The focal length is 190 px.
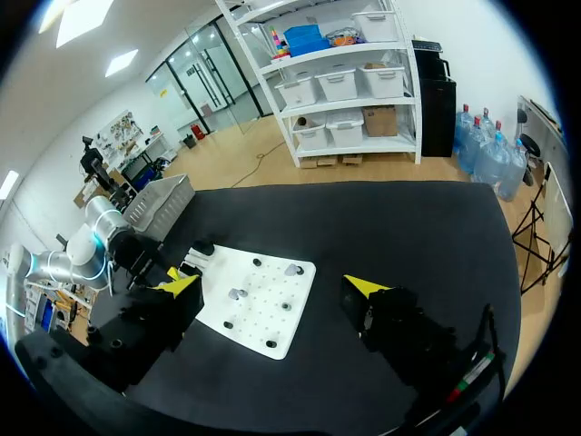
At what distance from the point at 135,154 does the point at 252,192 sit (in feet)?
13.058

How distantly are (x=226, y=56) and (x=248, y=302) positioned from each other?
3.787 meters

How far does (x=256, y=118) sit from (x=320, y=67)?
2.209 m

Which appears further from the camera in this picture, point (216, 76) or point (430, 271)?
point (216, 76)

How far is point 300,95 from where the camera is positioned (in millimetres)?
1271

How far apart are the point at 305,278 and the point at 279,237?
0.102m

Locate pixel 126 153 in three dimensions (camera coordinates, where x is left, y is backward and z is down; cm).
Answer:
(311.4, -287.3, -120.8)

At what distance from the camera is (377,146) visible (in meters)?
1.372

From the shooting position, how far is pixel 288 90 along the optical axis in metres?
1.257

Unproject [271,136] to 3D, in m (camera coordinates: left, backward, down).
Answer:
(0.100, -2.535, -1.050)

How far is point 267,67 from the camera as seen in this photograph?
44.81 inches

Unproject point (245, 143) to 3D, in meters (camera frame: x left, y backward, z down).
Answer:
(0.501, -2.721, -1.033)

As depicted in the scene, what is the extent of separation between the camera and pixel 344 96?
115.5 centimetres

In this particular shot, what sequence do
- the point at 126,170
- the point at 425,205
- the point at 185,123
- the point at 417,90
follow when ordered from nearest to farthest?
the point at 425,205 < the point at 417,90 < the point at 126,170 < the point at 185,123

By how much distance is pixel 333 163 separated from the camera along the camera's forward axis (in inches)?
64.07

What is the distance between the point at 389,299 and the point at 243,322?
0.259m

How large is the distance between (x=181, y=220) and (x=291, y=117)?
4.823 ft

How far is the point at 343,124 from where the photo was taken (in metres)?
1.326

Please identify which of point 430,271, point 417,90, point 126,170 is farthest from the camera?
point 126,170

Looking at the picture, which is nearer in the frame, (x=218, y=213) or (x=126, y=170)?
(x=218, y=213)

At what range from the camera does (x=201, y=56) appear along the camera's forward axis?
211.5cm

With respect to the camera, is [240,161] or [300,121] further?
[240,161]

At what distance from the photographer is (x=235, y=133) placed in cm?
322.7
